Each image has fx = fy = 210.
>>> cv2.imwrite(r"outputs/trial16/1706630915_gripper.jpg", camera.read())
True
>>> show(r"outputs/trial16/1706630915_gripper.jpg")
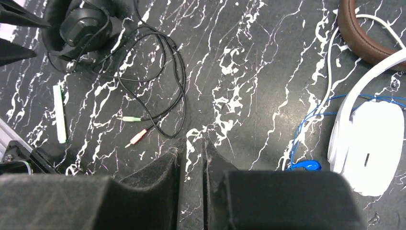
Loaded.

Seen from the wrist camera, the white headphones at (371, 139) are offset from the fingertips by 15 cm right.
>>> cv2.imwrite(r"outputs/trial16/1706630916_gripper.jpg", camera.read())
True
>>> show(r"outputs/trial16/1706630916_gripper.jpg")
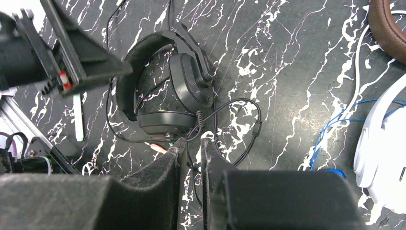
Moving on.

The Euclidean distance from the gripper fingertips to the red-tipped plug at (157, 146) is 20 cm.
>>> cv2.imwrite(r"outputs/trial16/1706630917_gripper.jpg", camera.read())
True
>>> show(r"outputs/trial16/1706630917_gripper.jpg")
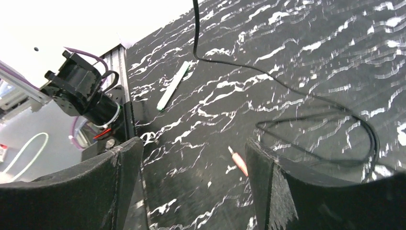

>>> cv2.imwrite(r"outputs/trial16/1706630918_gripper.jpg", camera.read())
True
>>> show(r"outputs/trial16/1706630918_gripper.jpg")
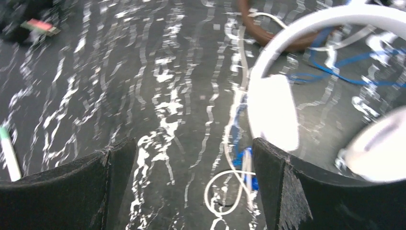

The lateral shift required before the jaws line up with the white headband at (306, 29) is 13 cm right.
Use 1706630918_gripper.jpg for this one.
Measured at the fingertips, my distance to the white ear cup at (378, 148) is 19 cm.
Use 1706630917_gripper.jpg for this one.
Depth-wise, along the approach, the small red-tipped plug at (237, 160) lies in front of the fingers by 5 cm.
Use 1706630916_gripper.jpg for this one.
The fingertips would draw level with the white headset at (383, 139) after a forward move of 1 cm.
